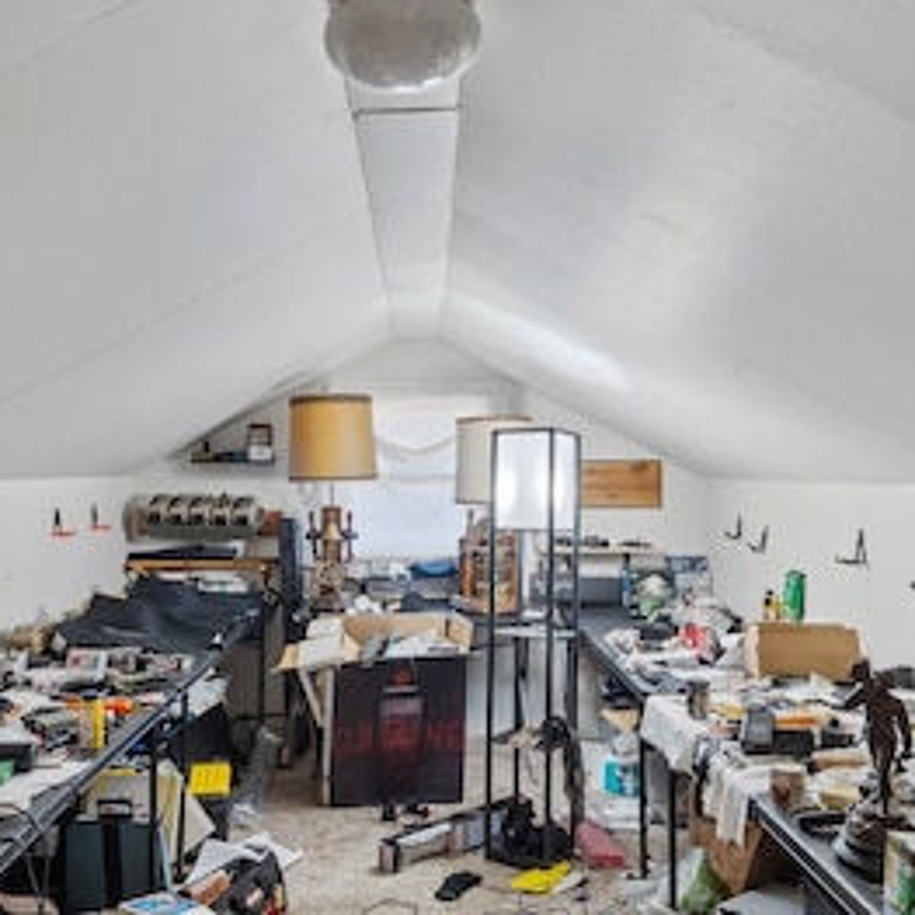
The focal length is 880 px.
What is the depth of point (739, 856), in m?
2.689
